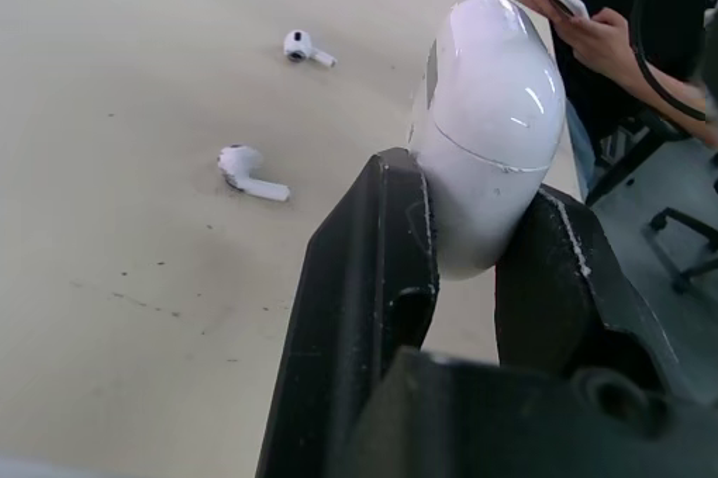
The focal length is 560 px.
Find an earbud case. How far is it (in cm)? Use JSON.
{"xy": [486, 130], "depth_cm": 7.5}
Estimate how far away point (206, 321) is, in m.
0.17
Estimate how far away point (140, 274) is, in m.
0.18
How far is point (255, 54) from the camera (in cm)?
31.4
